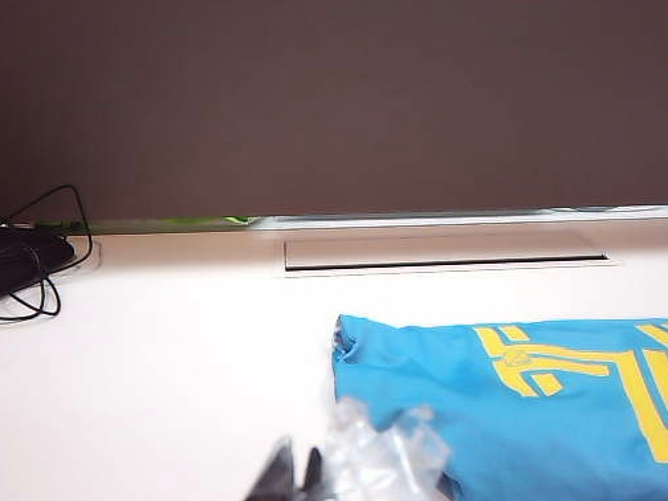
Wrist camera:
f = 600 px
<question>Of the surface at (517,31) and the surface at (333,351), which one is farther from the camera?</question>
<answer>The surface at (517,31).</answer>
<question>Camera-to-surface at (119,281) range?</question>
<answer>Approx. 0.642 m.</answer>
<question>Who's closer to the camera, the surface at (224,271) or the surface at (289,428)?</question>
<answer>The surface at (289,428).</answer>
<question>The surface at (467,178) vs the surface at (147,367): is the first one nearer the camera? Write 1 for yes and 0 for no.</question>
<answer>0</answer>
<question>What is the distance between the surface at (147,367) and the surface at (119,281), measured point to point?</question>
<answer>Approx. 0.181 m.</answer>
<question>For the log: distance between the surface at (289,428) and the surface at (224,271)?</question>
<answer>Approx. 0.284 m.</answer>
